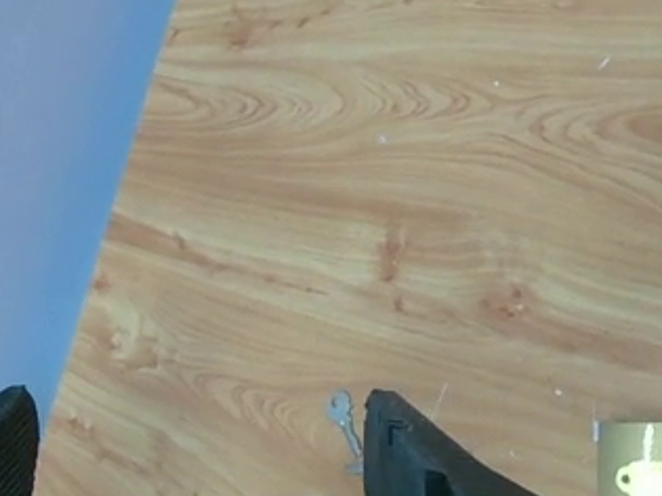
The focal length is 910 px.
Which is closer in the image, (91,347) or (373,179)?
(373,179)

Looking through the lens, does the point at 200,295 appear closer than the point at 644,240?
No

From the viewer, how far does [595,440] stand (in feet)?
1.459

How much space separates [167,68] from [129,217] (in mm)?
132

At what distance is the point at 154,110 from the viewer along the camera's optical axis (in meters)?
0.773

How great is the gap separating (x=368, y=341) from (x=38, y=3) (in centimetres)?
42.5

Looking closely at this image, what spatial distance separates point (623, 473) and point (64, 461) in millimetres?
484

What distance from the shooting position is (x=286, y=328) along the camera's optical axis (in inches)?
23.63

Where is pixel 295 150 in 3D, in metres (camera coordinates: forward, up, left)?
(0.641, 0.068, 0.027)

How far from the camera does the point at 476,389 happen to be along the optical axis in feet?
1.623

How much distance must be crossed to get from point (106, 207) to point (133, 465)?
0.835 ft

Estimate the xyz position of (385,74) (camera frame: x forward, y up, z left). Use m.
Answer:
(0.600, 0.112, -0.034)

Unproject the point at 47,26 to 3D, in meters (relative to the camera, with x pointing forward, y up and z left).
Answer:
(0.760, 0.189, 0.243)

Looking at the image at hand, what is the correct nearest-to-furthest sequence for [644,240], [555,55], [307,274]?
[644,240]
[555,55]
[307,274]

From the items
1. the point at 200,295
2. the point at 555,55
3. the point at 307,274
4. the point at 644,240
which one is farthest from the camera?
the point at 200,295

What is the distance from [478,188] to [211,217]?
235mm

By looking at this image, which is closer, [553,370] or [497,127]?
[553,370]

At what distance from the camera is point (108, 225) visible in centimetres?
78.1

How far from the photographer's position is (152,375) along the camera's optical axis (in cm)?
68.6

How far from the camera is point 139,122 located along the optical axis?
79.7 cm

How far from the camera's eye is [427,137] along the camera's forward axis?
0.563 metres

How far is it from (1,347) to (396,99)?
1.379 ft

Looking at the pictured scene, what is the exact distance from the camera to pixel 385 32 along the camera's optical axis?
610mm
